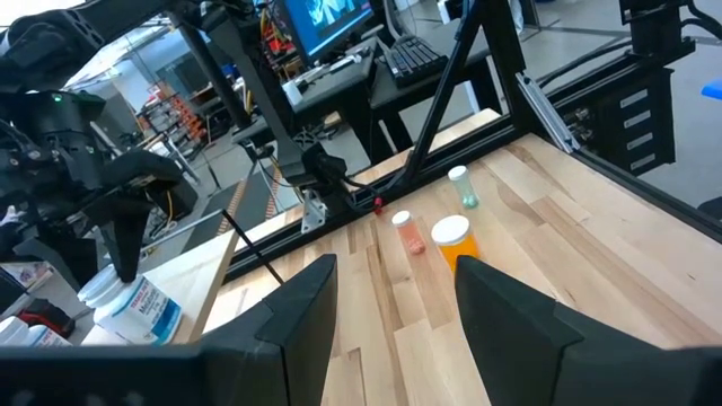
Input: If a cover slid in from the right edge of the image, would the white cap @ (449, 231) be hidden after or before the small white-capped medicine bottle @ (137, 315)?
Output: Before.
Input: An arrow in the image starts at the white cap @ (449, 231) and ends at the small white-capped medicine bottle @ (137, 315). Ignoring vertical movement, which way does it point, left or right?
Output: Left.
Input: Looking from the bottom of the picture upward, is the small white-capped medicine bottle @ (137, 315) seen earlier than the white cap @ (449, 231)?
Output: Yes.
